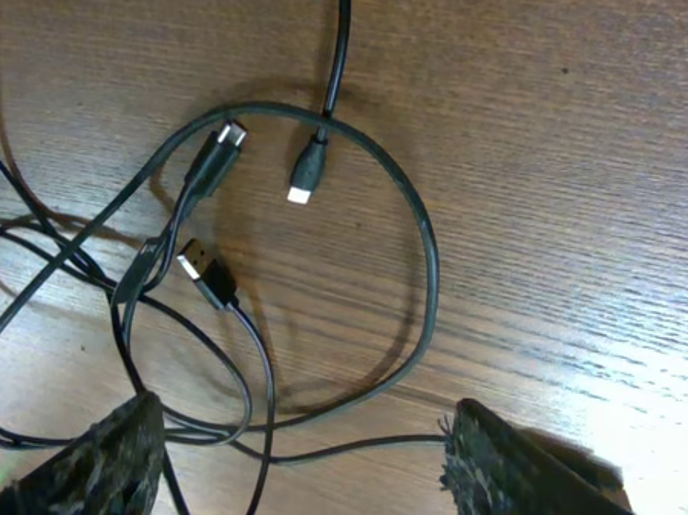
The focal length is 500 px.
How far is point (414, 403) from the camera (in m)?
0.219
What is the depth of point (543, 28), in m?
0.142
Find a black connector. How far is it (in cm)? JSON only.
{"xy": [209, 272], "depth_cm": 21.0}
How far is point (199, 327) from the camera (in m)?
0.240
